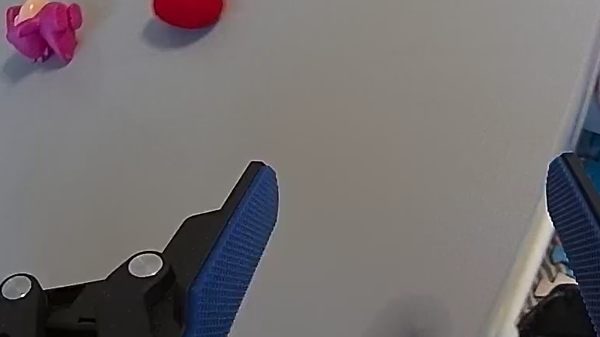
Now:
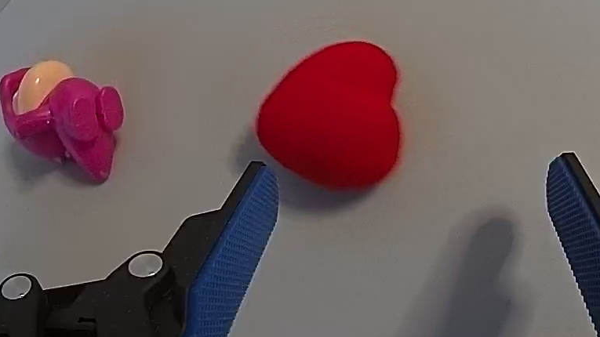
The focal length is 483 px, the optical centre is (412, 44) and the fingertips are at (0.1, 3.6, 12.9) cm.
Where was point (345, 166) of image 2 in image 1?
[192, 14]
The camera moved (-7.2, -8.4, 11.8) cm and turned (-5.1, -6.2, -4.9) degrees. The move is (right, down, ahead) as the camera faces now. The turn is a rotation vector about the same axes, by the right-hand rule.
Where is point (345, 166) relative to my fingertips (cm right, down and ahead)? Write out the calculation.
Same point in image 1: (192, 14)
Lens distortion: large, but it has little effect on this depth
Without the rotation = (192, 14) rotated by (5.1, 6.2, 4.9) degrees = (255, -43)
Shift in y = -43 - 166 = -209 px
Pixels from centre = -43 - 44 = -87 px
Depth = (focal length * move down - pixels from centre * move ahead) / shift = (483 * (-8.4) - (-87) * 11.8) / (-209) = (-4057.2 - (-1026.6)) / (-209) = -3030.6 / (-209) = 14.5 cm
Right of the camera ≈ -2.1 cm
Down from the camera ≈ 3.8 cm
Offset = (right, down, depth) - fingertips = (-2.1, 3.8, 14.5) - (0.1, 3.6, 12.9) = (-2.2, 0.2, 1.6) cm
If I closed now, would that point be between the fingertips? maybe
